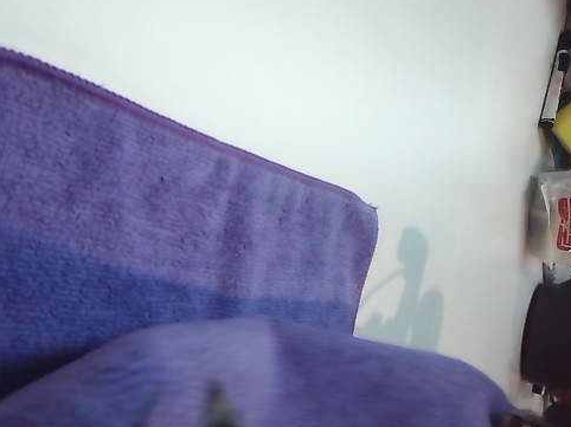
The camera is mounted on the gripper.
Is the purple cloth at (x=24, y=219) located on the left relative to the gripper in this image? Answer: yep
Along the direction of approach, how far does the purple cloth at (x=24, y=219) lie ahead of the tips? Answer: approx. 6.8 cm
